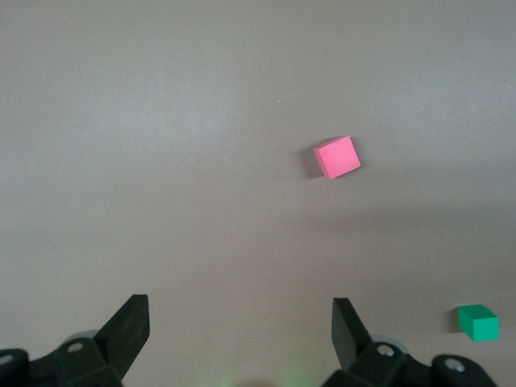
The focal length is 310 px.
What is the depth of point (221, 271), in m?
0.663
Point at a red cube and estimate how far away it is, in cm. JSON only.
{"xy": [338, 157], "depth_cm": 55.4}
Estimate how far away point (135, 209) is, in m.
0.643
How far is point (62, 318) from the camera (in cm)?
69.2
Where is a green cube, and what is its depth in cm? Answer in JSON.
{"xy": [480, 323], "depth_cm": 61.6}
